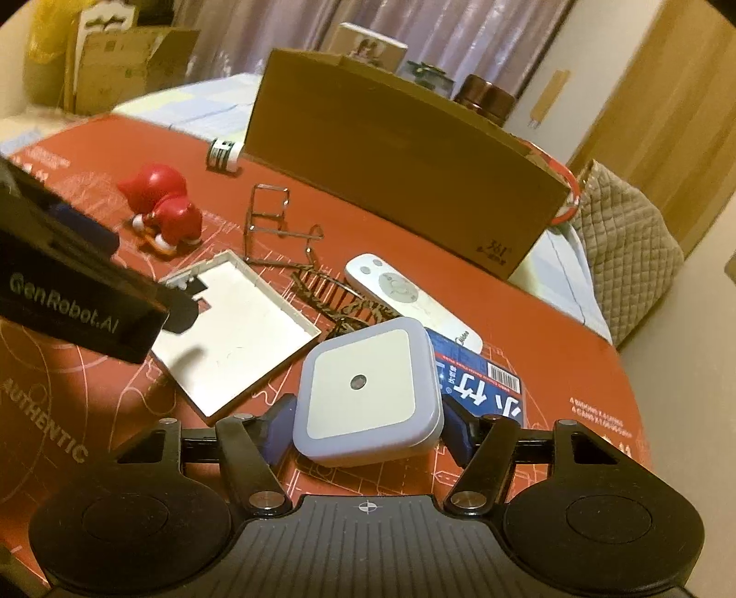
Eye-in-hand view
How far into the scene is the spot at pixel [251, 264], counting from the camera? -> approx. 0.228 m
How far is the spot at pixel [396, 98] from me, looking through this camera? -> approx. 0.266 m
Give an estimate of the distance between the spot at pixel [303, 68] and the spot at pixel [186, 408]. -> approx. 0.308 m
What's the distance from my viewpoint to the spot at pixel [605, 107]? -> approx. 0.519 m
